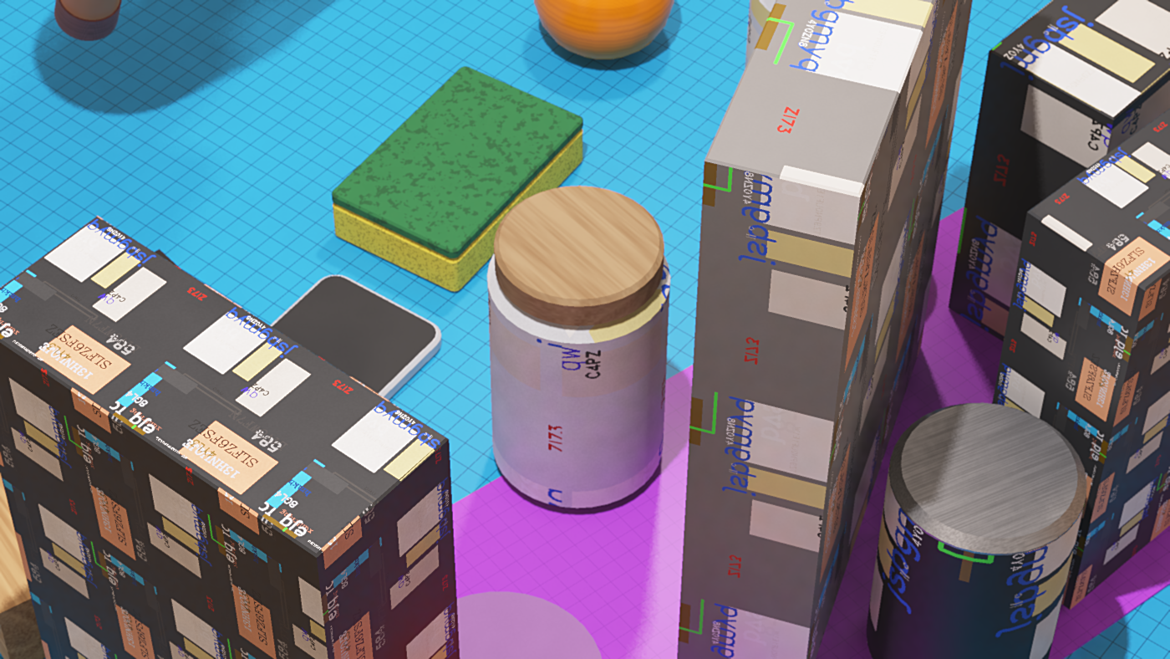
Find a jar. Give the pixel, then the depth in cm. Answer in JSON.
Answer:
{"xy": [578, 345], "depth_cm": 101.4}

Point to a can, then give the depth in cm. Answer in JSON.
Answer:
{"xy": [974, 537], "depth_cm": 94.5}

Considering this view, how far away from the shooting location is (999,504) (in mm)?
955

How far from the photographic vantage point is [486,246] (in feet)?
3.897

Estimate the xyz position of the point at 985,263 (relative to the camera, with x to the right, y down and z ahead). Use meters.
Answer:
(0.177, -0.029, 1.140)

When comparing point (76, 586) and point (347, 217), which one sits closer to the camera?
point (76, 586)

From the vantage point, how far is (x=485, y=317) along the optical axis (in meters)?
1.173

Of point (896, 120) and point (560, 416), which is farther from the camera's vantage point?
point (560, 416)

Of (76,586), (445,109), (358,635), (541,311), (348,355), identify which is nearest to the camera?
(358,635)

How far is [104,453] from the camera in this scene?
84.6cm

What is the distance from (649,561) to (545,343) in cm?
11.7

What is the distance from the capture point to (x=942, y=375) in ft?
3.767

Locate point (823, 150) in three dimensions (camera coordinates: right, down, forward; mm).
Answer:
(78, -58, 838)

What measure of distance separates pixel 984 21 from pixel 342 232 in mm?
356

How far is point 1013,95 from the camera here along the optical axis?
106.8 cm

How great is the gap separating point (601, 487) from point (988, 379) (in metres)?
0.190

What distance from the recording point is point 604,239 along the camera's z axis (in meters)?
1.024

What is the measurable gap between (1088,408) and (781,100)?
208 mm

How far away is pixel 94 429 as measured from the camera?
2.754 ft
